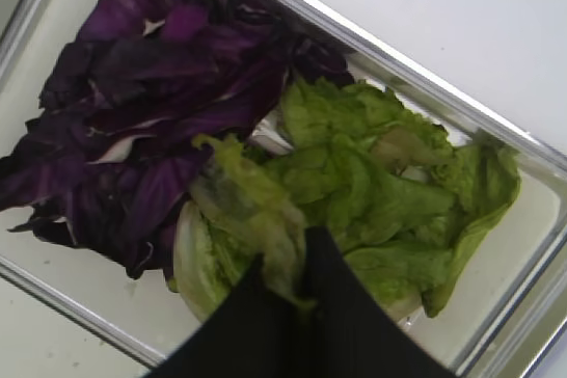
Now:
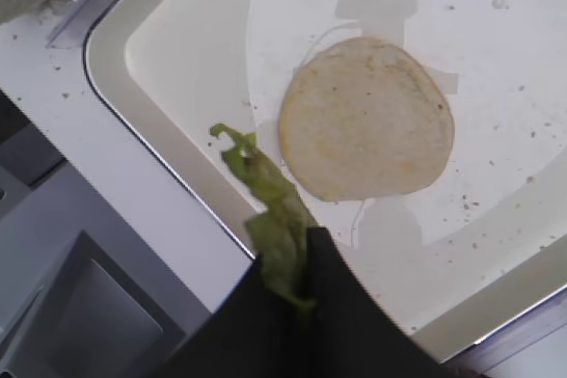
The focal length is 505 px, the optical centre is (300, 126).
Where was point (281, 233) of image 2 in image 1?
on the gripper
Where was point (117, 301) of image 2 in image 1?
out of view
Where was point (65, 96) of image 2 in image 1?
out of view
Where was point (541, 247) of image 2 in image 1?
out of view
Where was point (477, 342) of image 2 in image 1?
out of view
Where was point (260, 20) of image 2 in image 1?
out of view
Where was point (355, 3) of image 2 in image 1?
out of view
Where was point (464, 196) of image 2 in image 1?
out of view
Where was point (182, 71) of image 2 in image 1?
out of view
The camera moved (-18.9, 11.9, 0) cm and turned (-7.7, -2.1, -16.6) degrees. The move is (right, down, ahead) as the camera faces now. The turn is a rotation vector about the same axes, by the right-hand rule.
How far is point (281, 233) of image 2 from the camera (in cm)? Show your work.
In image 1: it moves with the camera, so can't triangulate
Depth ≈ 10.9 cm
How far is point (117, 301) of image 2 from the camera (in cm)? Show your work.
In image 1: out of view, so can't triangulate
Depth ≈ 50.6 cm
